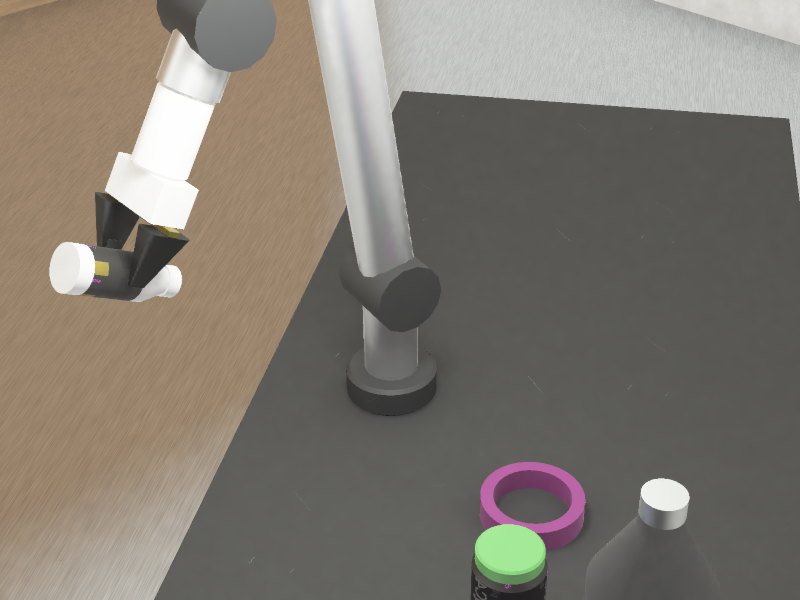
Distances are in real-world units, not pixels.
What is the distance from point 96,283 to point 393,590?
383 millimetres

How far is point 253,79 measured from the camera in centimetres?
369.6

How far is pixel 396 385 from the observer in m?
1.34

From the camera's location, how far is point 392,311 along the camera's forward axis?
127.6cm

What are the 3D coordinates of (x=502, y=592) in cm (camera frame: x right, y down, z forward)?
(8.4, 23.9, 102.4)

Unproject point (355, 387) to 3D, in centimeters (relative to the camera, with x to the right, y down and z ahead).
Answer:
(-4.8, 9.4, 134.8)

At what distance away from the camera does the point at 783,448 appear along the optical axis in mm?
1298

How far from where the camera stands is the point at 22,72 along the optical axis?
3.76m

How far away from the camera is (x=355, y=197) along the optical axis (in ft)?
4.00

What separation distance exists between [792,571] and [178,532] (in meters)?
1.22

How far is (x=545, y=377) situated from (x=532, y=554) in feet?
1.30

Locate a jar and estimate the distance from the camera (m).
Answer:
(509, 565), 1.021 m

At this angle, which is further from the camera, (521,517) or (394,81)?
(394,81)

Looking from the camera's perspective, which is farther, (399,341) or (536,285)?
(536,285)

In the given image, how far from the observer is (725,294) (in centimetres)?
154.2

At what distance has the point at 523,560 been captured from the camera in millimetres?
1026

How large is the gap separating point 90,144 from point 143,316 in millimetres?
872

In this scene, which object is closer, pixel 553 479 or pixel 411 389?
pixel 553 479
